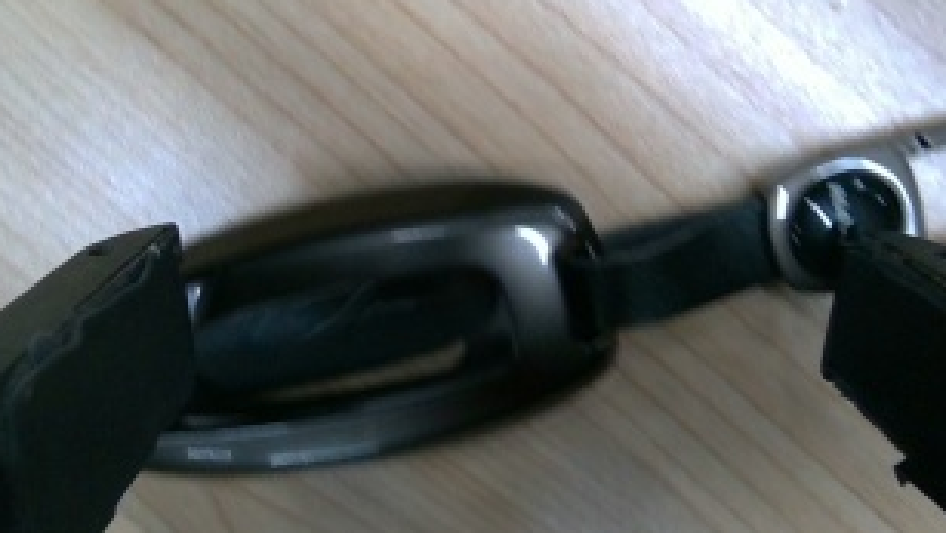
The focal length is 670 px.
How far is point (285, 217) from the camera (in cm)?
11.2
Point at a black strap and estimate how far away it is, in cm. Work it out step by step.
Pixel: (676, 263)
Opposite edges: (573, 292), (767, 243)
Size in the image = √((767 − 573)² + (292 − 243)²) = 200 px
True size ≈ 3.1 cm
Distance = focal length × true size / size in the image = 670 × 3.1 / 200 = 10.4 cm
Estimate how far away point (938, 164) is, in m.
0.10
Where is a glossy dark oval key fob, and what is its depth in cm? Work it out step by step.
Pixel: (389, 328)
Opposite edges: (346, 202), (390, 447)
Size in the image = √((390 − 346)² + (447 − 202)²) = 249 px
True size ≈ 4.2 cm
Distance = focal length × true size / size in the image = 670 × 4.2 / 249 = 11.3 cm
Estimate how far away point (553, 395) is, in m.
0.11
